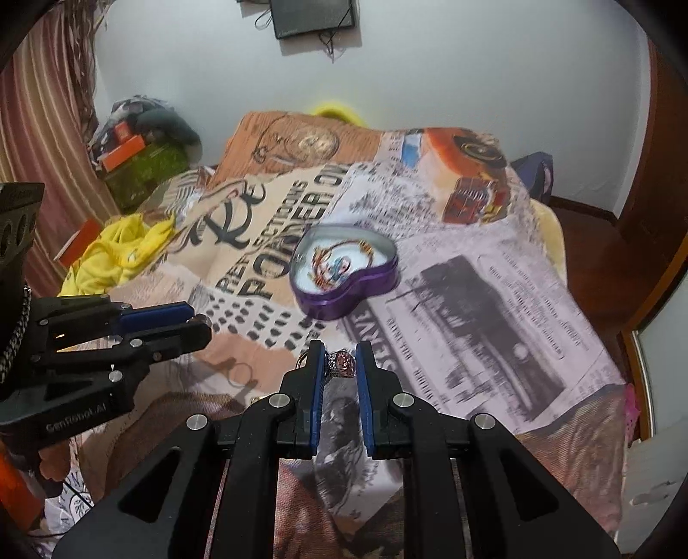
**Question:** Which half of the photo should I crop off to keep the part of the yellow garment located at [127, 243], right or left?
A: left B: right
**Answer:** B

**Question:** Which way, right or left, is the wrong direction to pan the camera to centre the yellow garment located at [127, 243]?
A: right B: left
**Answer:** A

